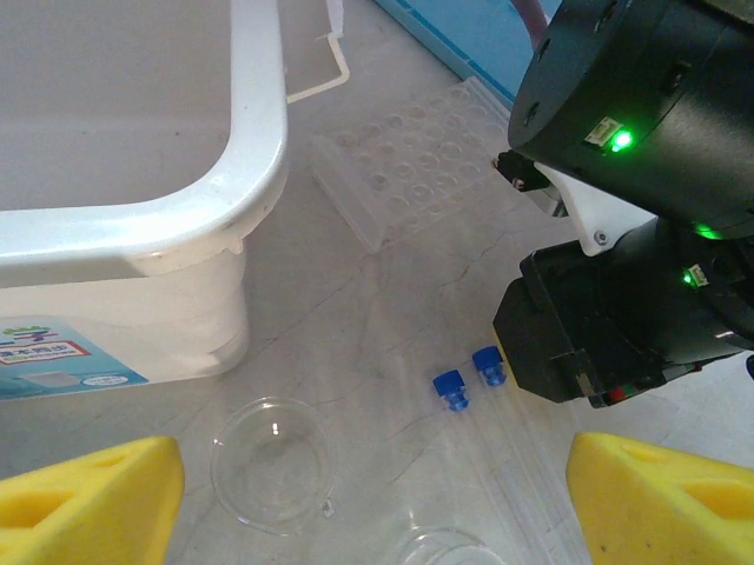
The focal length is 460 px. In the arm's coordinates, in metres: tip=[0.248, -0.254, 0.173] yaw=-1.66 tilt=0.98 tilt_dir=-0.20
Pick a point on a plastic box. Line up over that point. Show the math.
Plastic box: pixel (143, 111)
Spot straight below the gripper: (326, 510)
Offset right in the picture ≈ -0.133 m
Offset up in the picture ≈ 0.240 m
Picture right, in the arm's axes = (cos(yaw), sin(yaw)) = (cos(-1.66), sin(-1.66)) = (-0.089, -0.996)
Picture up, in the arm's axes = (-sin(yaw), cos(yaw)) = (0.996, -0.089)
Move = offset right · picture right + offset up · picture up = -0.133 · (-0.089, -0.996) + 0.240 · (0.996, -0.089) = (0.251, 0.111) m
Target = tip + move = (0.248, -0.254) + (0.251, 0.111) = (0.499, -0.143) m
Length of the move = √(0.251² + 0.111²) = 0.274 m
Already lined up (within 0.02 m)? 0.274 ≥ 0.02, so no
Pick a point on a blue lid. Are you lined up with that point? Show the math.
Blue lid: pixel (488, 358)
Spot straight below the gripper: (326, 510)
Offset right in the picture ≈ 0.087 m
Offset up in the picture ≈ 0.077 m
Picture right, in the arm's axes = (cos(yaw), sin(yaw)) = (cos(-1.66), sin(-1.66)) = (-0.089, -0.996)
Picture up, in the arm's axes = (-sin(yaw), cos(yaw)) = (0.996, -0.089)
Move = offset right · picture right + offset up · picture up = 0.087 · (-0.089, -0.996) + 0.077 · (0.996, -0.089) = (0.069, -0.094) m
Target = tip + move = (0.248, -0.254) + (0.069, -0.094) = (0.317, -0.348) m
Length of the move = √(0.069² + (-0.094)²) = 0.117 m
Lined up (within 0.02 m)? 0.117 ≥ 0.02, so no
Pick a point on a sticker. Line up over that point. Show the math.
Sticker: pixel (48, 359)
Spot straight below the gripper: (326, 510)
Offset right in the picture ≈ -0.109 m
Offset up in the picture ≈ 0.045 m
Picture right, in the arm's axes = (cos(yaw), sin(yaw)) = (cos(-1.66), sin(-1.66)) = (-0.089, -0.996)
Picture up, in the arm's axes = (-sin(yaw), cos(yaw)) = (0.996, -0.089)
Move = offset right · picture right + offset up · picture up = -0.109 · (-0.089, -0.996) + 0.045 · (0.996, -0.089) = (0.055, 0.105) m
Target = tip + move = (0.248, -0.254) + (0.055, 0.105) = (0.303, -0.149) m
Length of the move = √(0.055² + 0.105²) = 0.119 m
Already lined up (within 0.02 m)? 0.119 ≥ 0.02, so no
